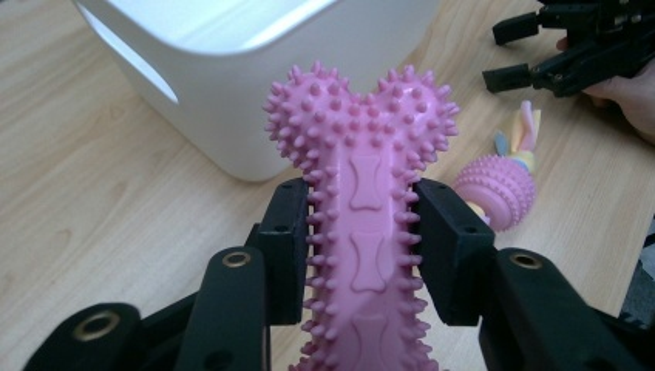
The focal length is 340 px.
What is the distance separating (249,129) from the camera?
0.19 metres

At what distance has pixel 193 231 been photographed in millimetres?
252

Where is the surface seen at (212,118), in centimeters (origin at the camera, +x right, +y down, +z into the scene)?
(-6.1, -3.6, 17.8)

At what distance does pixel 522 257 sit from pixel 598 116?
0.36 metres

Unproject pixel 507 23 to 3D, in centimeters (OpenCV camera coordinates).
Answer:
(18.4, -16.6, 34.0)

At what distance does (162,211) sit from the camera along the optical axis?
255mm

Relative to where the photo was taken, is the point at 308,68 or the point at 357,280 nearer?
the point at 357,280

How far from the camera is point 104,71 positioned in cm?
30.0

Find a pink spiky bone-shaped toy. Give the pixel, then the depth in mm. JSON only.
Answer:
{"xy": [362, 192], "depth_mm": 83}

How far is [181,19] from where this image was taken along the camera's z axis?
0.30 metres

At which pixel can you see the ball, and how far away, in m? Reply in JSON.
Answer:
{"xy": [496, 189], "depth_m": 0.229}

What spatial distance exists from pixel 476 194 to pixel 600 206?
0.15 metres

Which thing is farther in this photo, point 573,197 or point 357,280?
point 573,197

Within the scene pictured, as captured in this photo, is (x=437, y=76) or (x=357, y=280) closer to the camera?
(x=357, y=280)

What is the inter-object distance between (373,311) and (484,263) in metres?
0.03

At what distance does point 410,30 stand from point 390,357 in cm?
27.1

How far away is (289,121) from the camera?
90 mm

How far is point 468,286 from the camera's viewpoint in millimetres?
74

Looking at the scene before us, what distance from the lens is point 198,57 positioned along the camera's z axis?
0.13 m
